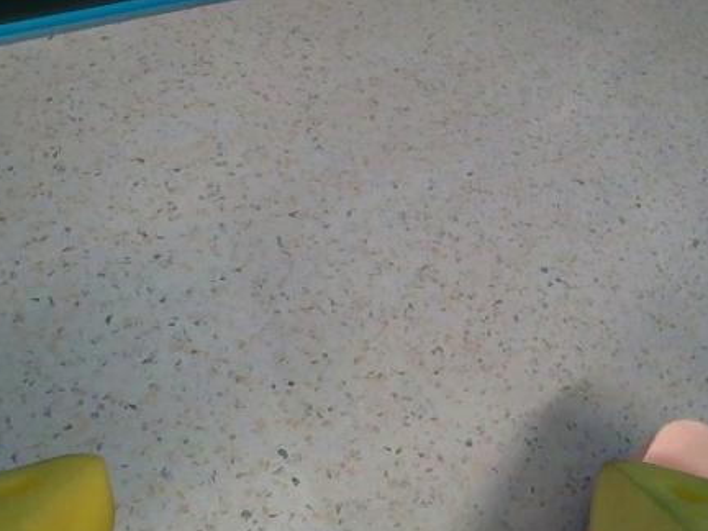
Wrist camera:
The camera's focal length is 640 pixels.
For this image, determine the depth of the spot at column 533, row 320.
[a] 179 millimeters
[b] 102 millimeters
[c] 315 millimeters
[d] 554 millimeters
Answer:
[c] 315 millimeters
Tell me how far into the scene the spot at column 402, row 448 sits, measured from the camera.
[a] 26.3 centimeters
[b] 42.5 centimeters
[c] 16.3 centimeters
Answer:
[a] 26.3 centimeters
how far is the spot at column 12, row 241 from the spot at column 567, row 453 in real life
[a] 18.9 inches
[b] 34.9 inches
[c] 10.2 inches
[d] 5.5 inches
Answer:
[c] 10.2 inches
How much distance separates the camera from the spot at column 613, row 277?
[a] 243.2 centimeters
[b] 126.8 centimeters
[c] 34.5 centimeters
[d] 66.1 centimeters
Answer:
[c] 34.5 centimeters
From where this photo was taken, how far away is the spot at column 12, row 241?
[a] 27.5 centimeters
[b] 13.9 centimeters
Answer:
[a] 27.5 centimeters
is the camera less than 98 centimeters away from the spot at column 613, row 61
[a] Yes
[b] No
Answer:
[a] Yes
